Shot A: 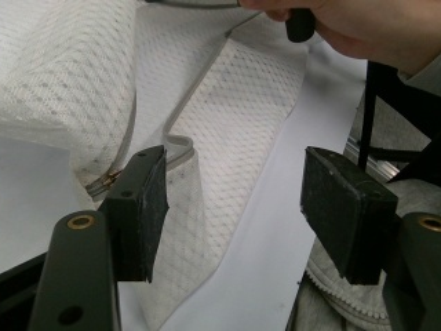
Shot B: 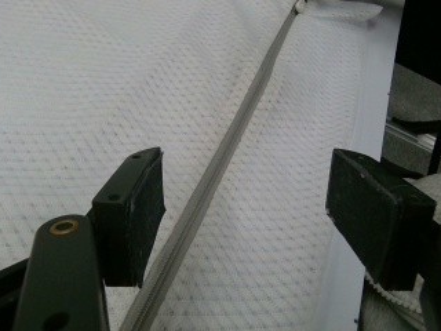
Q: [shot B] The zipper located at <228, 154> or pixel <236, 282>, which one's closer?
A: Pixel <236, 282>.
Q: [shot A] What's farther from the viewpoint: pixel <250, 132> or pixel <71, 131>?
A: Pixel <250, 132>.
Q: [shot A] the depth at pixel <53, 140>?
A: About 12.5 cm.
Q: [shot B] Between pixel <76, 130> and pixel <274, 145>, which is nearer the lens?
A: Pixel <76, 130>.
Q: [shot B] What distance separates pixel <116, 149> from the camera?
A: About 18.1 cm.
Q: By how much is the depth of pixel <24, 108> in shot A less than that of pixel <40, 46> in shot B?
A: 8.2 cm.
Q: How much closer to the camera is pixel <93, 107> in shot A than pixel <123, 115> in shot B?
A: 6.1 cm.
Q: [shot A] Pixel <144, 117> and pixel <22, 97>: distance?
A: About 8.7 cm.
